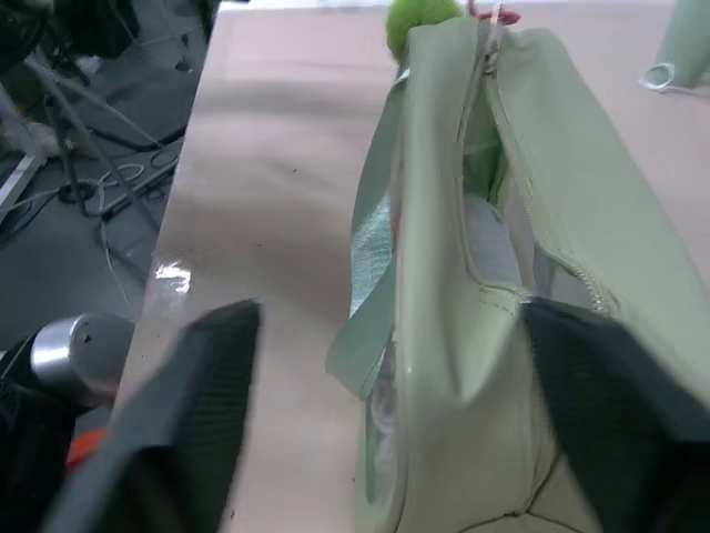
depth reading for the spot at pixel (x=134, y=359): 27 cm
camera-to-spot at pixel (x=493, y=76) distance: 18 cm
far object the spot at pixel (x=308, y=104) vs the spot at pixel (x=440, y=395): the spot at pixel (x=308, y=104)
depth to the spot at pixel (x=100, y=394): 40 cm
